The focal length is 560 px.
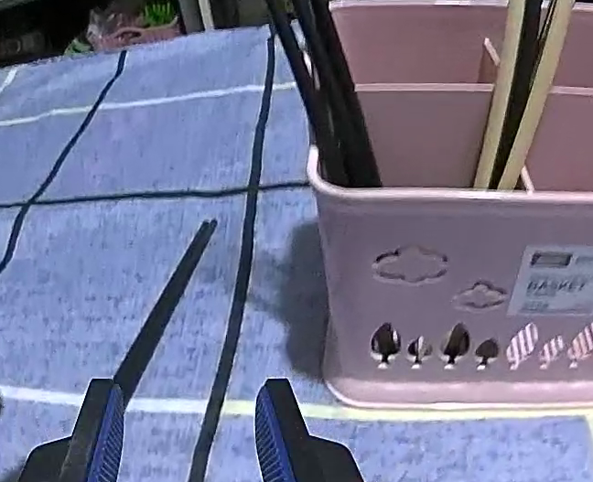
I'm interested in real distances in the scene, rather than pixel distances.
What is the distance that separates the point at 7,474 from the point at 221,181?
0.226 meters

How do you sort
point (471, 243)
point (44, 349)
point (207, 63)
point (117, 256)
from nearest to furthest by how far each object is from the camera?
point (471, 243) → point (44, 349) → point (117, 256) → point (207, 63)

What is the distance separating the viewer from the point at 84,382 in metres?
0.255

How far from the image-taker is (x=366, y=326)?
8.27 inches

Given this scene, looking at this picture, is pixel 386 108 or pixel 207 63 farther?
pixel 207 63

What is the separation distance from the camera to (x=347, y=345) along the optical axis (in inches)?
8.73

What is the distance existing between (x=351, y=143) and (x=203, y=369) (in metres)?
0.128

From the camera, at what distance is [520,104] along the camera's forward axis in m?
0.182

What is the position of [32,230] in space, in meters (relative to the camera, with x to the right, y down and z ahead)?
(-0.177, -0.008, 0.352)

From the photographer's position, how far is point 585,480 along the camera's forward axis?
193 millimetres

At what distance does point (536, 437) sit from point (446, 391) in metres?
0.045

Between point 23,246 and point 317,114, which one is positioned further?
point 23,246

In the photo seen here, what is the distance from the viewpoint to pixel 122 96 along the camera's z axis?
1.638 ft

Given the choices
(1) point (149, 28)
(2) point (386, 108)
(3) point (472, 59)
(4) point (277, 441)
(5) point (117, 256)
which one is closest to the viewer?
(4) point (277, 441)

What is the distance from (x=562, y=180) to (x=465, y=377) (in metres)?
0.088

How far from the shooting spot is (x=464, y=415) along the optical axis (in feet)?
0.736

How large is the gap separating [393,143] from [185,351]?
140mm

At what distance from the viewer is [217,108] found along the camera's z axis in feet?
1.487

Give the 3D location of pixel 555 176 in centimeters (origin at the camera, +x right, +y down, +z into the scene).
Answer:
(10.3, -2.5, 20.6)

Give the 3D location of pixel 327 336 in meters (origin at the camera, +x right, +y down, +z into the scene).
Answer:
(0.015, 0.044, 0.261)

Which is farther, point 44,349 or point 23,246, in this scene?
point 23,246

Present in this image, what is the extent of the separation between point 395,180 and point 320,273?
0.095m

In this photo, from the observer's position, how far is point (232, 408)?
238mm
